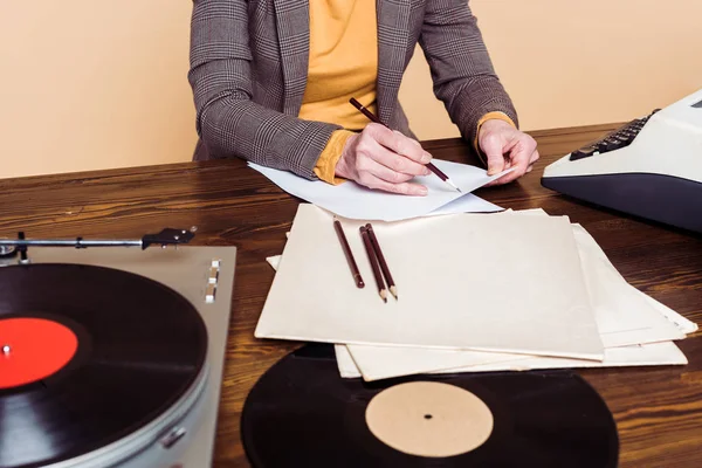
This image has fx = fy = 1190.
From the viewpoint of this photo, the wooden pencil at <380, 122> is 159.5 centimeters away.
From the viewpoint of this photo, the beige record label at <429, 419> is 91.3 centimeters away.
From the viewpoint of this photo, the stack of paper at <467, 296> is 106.3 centimeters away.
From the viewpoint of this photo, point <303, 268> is 110.9 centimeters away.
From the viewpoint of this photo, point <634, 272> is 114.5 centimeters away.
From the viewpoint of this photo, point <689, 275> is 114.6 centimeters away.
